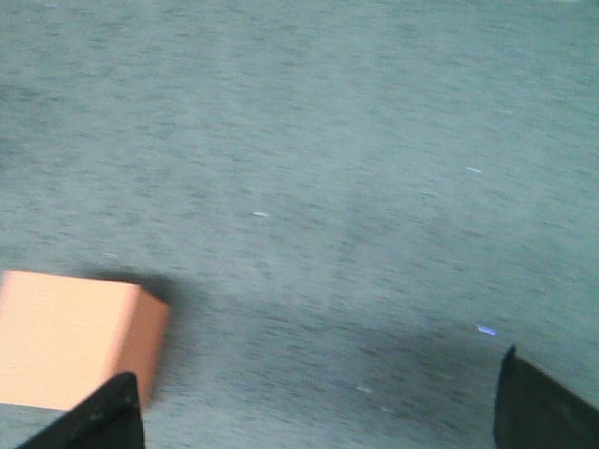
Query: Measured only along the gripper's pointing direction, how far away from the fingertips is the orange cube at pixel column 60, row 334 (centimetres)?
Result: 12.3 cm
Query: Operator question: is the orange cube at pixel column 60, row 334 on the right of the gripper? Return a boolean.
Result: False
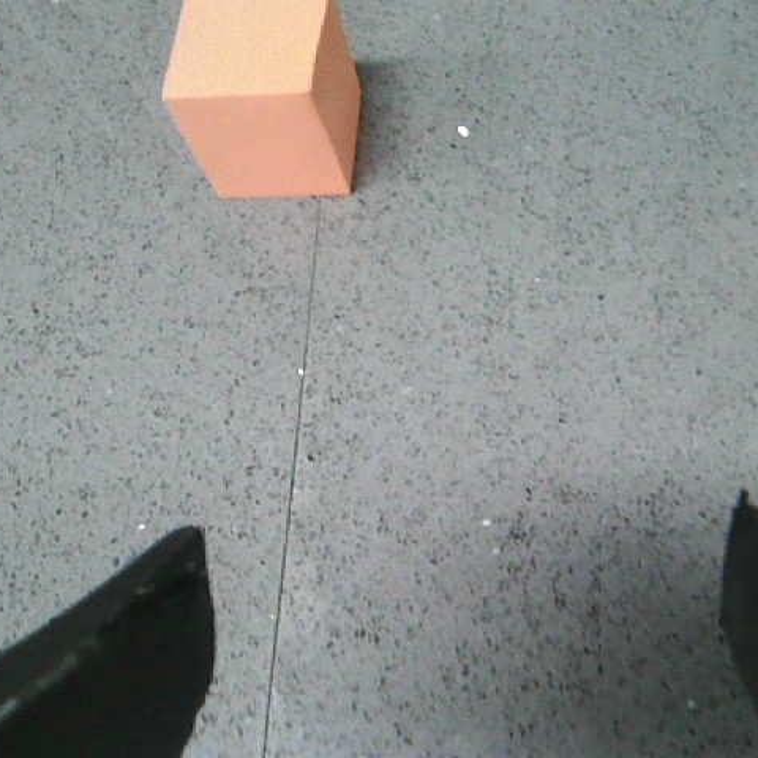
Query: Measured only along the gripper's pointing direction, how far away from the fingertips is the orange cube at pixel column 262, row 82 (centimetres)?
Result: 21.7 cm
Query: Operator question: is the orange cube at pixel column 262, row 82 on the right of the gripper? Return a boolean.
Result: False
